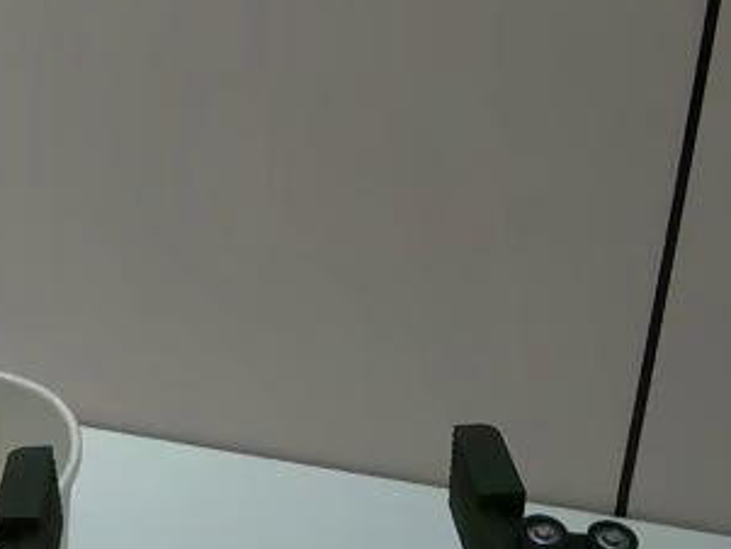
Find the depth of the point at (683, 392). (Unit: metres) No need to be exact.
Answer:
0.39m
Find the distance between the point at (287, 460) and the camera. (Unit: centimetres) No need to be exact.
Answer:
44cm
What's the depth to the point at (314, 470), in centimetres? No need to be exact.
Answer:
43cm
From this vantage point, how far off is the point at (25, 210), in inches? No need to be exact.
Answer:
16in
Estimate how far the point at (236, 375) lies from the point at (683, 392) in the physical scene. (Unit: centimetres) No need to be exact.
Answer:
18cm
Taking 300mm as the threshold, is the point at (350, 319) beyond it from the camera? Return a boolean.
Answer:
true
